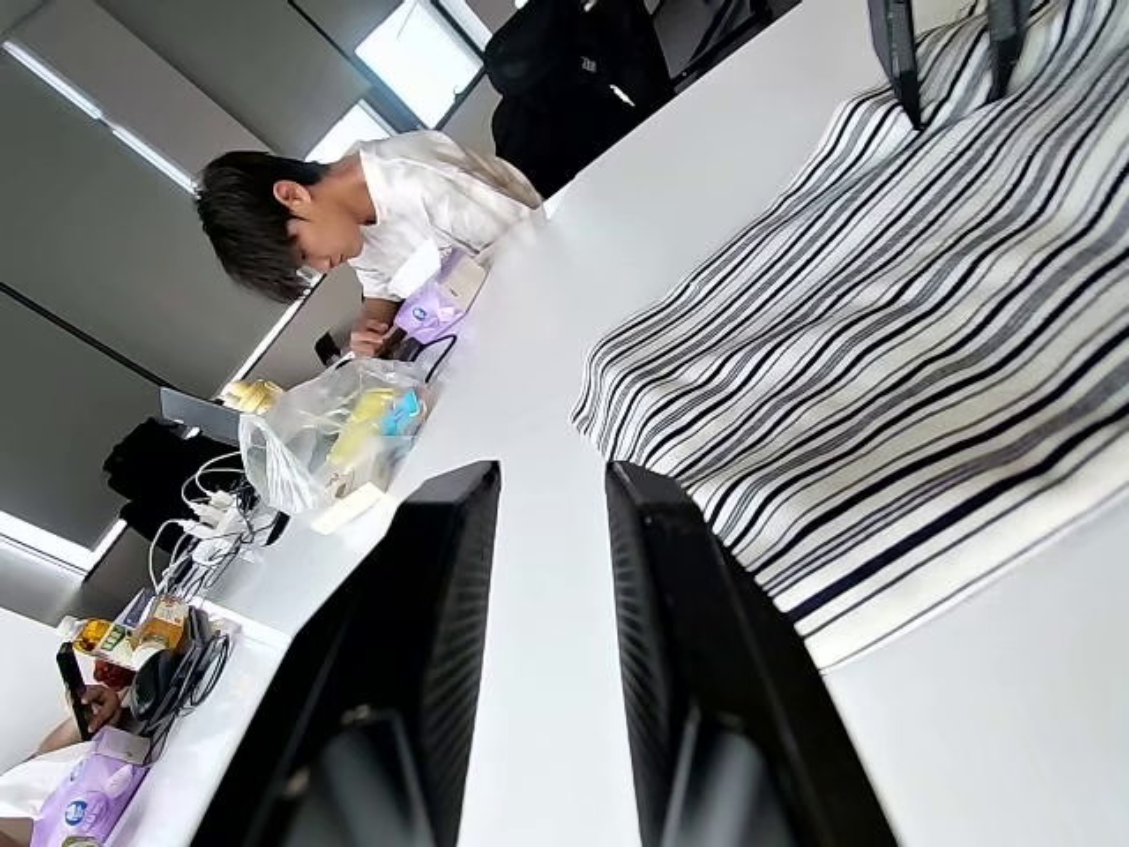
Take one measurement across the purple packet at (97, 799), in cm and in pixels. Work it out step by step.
Real size ≈ 6.8 cm
Edges: (66, 780), (120, 813)
Size in pixels = √((120 − 66)² + (813 − 780)²) = 63 px
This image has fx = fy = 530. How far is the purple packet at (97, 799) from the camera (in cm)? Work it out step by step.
Depth = focal length × real size ÷ size in pixels = 530 × 6.8 ÷ 63 = 57.2 cm
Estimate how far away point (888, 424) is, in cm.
18.5
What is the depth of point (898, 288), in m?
0.221
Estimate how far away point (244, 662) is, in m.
0.580
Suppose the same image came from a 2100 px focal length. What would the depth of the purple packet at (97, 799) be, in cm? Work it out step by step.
Depth = focal length × real size ÷ size in pixels = 2100 × 6.8 ÷ 63 = 226.7 cm
